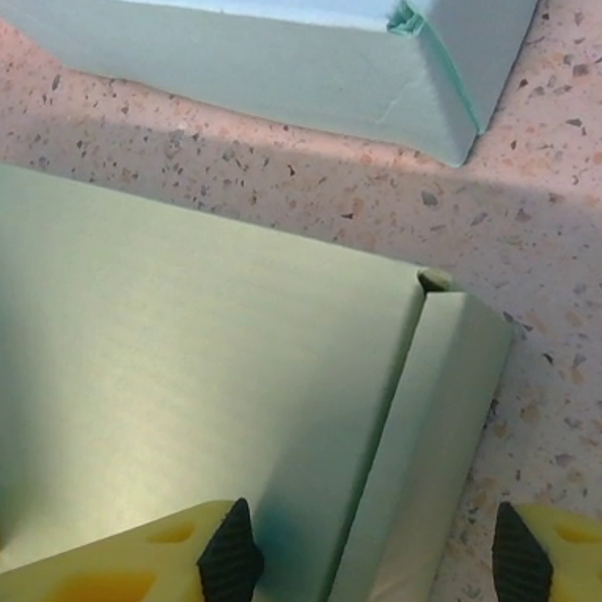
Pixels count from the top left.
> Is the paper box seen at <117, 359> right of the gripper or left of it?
Left
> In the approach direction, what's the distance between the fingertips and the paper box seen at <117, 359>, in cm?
2.9 centimetres
